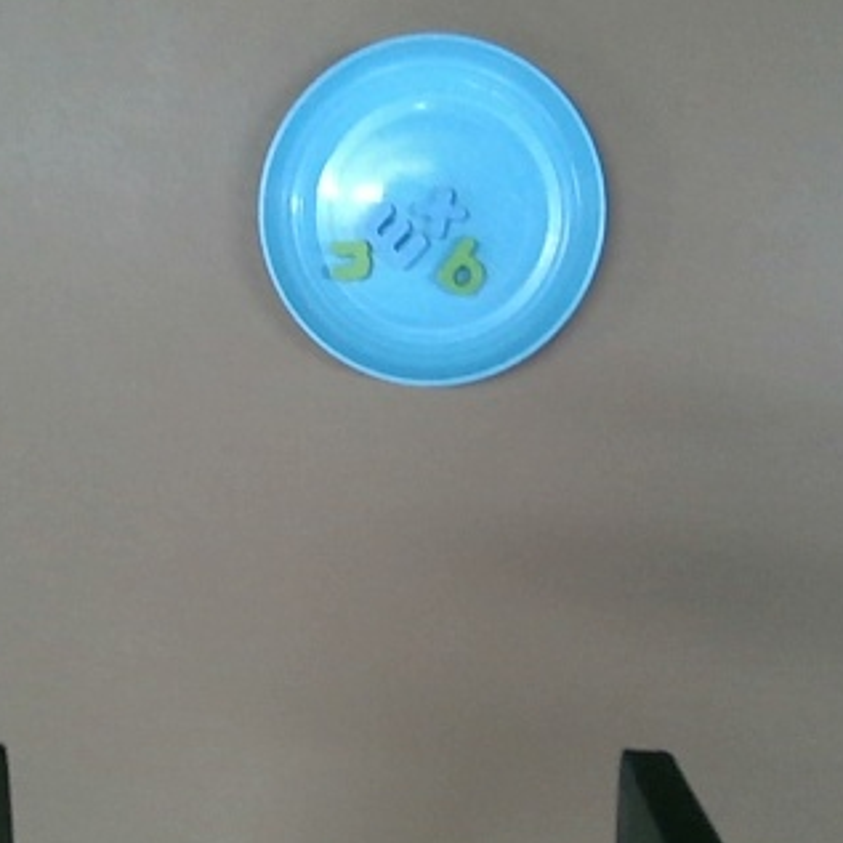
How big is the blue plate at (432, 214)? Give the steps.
Real size ≈ 20.0 cm
Opposite edges: (433, 35), (433, 384)
Apparent size = 384 - 35 = 349 px
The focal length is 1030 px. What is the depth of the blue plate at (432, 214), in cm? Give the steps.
Distance from the camera = focal length · real size / apparent size = 1030 · 20.0 / 349 = 59.0 cm
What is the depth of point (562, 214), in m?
0.604
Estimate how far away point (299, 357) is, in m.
0.635
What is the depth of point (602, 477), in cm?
63.9
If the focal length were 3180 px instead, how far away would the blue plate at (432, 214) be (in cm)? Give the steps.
Distance from the camera = focal length · real size / apparent size = 3180 · 20.0 / 349 = 182.2 cm
